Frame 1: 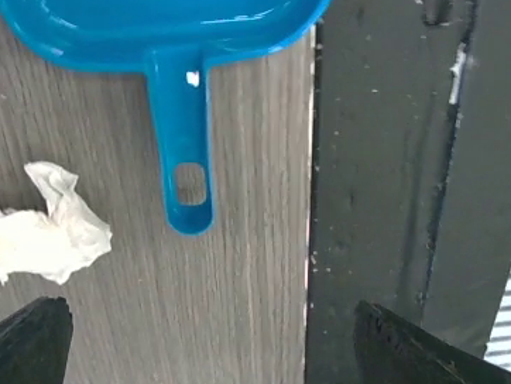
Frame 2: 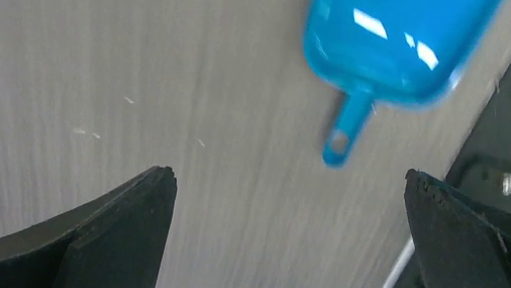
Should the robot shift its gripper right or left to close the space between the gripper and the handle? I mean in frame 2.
right
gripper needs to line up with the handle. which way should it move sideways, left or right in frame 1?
left
